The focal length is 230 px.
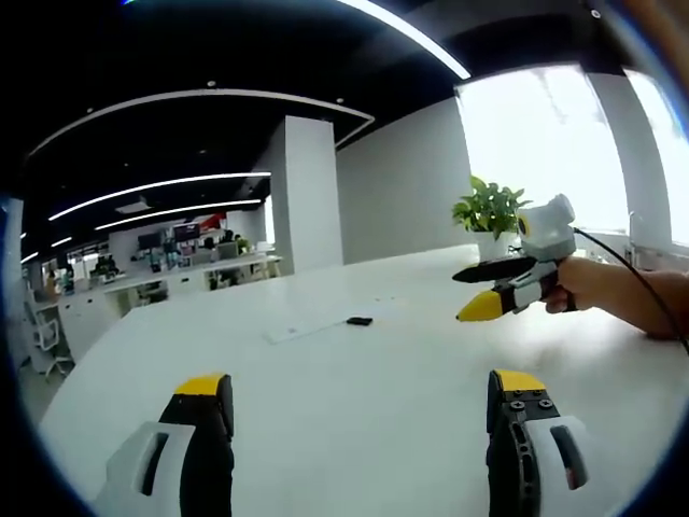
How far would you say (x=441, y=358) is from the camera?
23.3cm

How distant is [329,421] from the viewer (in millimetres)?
154

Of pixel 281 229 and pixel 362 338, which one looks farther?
pixel 281 229

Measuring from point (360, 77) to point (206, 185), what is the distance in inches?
155.65

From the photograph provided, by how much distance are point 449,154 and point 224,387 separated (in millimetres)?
2620

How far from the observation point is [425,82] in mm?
1833

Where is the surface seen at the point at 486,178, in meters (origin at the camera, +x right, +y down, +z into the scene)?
(1.336, -0.941, 1.909)

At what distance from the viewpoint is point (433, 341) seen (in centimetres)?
27.4

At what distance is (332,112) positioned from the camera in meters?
2.437

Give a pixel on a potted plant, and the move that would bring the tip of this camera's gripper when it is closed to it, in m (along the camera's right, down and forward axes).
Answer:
(490, 210), offset (0.514, -0.278, 0.608)

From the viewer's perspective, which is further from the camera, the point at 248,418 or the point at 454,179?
the point at 454,179

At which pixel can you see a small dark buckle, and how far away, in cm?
(360, 321), 35.9 cm

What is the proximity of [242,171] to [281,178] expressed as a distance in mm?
2144

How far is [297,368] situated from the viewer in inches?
9.29

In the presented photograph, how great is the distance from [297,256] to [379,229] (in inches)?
46.69

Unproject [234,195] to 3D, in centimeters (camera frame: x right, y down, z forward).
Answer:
(-285.6, -178.0, 465.0)

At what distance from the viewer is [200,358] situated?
24.3 centimetres

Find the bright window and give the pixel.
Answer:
[560, 151]

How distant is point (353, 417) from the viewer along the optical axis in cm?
15.8

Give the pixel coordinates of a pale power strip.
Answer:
[323, 321]

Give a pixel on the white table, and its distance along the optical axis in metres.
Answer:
(323,366), 0.241 metres

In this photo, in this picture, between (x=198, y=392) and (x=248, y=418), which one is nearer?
(x=198, y=392)
